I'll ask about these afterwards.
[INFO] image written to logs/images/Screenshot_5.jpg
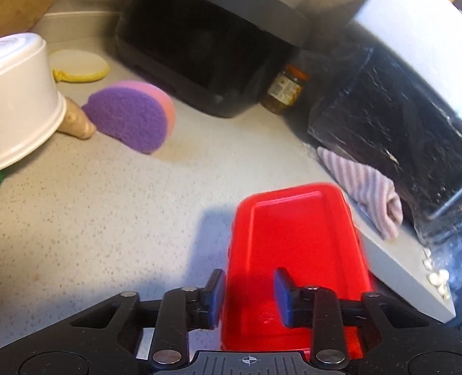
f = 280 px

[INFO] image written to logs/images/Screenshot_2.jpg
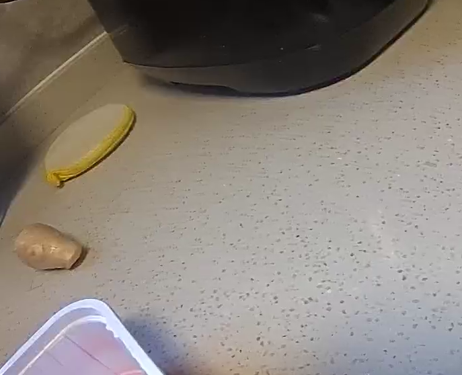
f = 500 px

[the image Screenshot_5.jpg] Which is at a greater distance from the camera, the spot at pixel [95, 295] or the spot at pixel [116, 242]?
The spot at pixel [116, 242] is deeper.

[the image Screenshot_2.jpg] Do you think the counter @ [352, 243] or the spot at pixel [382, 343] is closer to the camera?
The nearer one is the spot at pixel [382, 343].

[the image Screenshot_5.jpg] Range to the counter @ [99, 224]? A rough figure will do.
I'd say 22 cm.

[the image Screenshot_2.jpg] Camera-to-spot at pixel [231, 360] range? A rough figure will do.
Depth: 24 cm.

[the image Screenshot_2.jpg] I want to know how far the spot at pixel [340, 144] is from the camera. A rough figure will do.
Roughly 34 cm from the viewpoint.

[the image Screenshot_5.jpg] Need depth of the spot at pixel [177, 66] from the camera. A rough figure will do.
It's roughly 41 cm from the lens.

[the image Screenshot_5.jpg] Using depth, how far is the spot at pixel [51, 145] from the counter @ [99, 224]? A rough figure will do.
11 cm or so.

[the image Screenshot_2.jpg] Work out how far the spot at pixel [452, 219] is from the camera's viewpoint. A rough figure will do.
Estimated at 25 cm.

